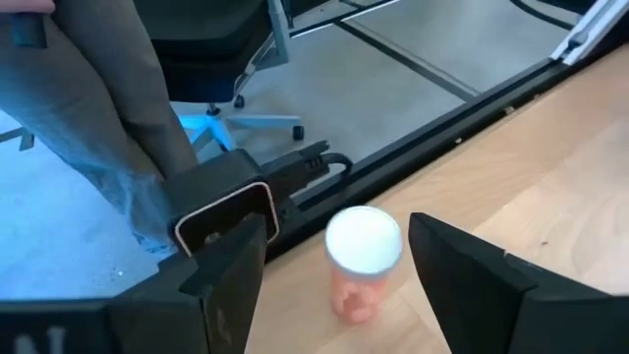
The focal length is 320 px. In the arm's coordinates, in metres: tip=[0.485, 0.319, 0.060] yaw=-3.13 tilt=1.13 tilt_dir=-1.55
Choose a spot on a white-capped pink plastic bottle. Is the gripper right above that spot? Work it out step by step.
White-capped pink plastic bottle: at (361, 263)
Going straight down, the gripper lands at: (343, 232)
Offset right in the image ≈ 0.005 m
Offset up in the image ≈ -0.010 m
Image right, in the arm's axes = (cos(yaw), sin(yaw)) = (cos(-3.13), sin(-3.13)) = (-1.000, -0.012)
Image up, in the arm's axes = (-sin(yaw), cos(yaw)) = (0.012, -1.000)
Move = offset right × image right + offset up × image up = 0.005 × (-1.000, -0.012) + (-0.010) × (0.012, -1.000) = (-0.005, 0.010) m
Target = tip + move = (0.485, 0.319) + (-0.005, 0.010) = (0.480, 0.329) m
Length of the move = √((-0.005)² + 0.010²) = 0.011 m
Lined up (within 0.02 m)? 0.011 < 0.02, so yes
